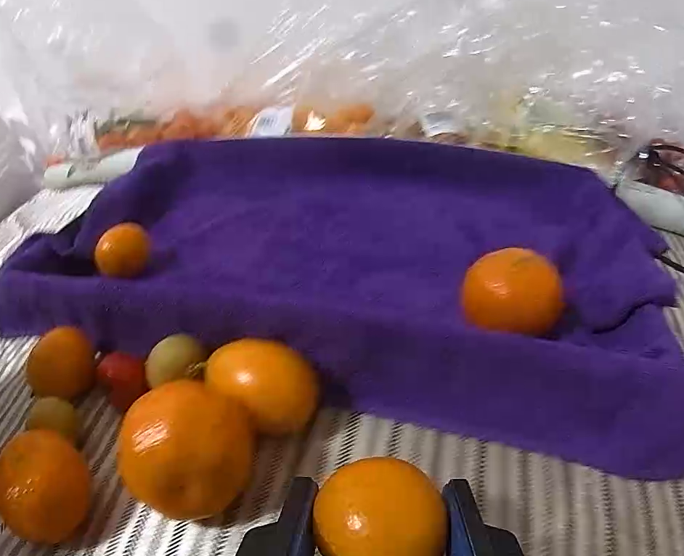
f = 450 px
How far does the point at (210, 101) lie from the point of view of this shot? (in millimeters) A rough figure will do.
approximately 465 mm
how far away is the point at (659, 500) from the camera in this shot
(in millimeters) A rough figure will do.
approximately 114 mm
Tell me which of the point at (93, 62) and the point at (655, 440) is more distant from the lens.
the point at (93, 62)
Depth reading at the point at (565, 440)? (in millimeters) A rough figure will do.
approximately 133 mm
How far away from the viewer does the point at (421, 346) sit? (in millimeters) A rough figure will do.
approximately 142 mm
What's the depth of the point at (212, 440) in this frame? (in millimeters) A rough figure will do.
approximately 117 mm
